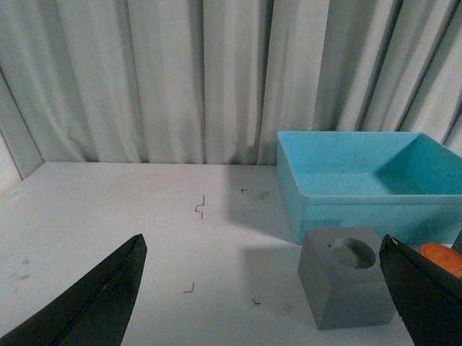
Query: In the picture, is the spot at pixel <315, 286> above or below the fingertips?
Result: below
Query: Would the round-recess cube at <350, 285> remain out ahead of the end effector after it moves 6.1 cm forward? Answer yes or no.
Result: yes
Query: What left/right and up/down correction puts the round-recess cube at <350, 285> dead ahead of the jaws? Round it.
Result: right 12 cm / down 18 cm
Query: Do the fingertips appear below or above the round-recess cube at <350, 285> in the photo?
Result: above
